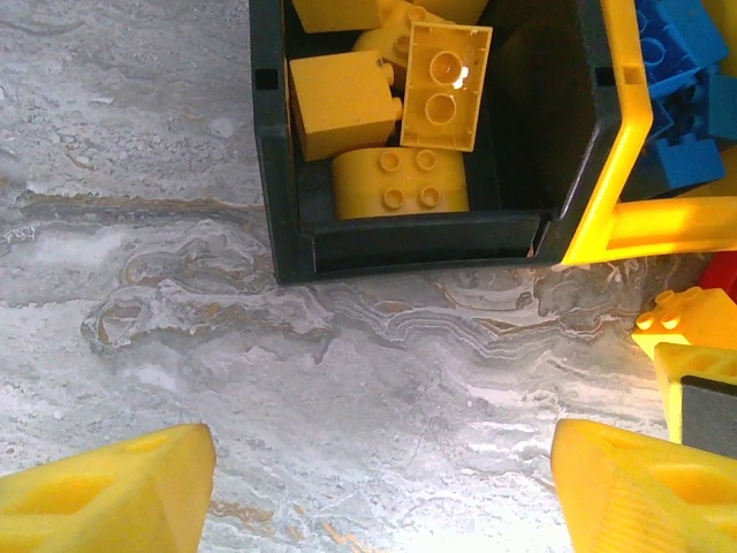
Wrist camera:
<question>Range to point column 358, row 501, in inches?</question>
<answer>7.7 inches.</answer>
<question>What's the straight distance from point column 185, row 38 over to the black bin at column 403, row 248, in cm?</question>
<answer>14.8 centimetres.</answer>
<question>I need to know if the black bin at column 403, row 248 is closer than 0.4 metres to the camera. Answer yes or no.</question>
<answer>Yes.</answer>
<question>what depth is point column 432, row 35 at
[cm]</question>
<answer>18.2 centimetres.</answer>
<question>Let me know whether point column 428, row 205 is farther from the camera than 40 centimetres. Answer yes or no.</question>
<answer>No.</answer>
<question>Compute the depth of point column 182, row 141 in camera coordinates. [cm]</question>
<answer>20.6 centimetres.</answer>
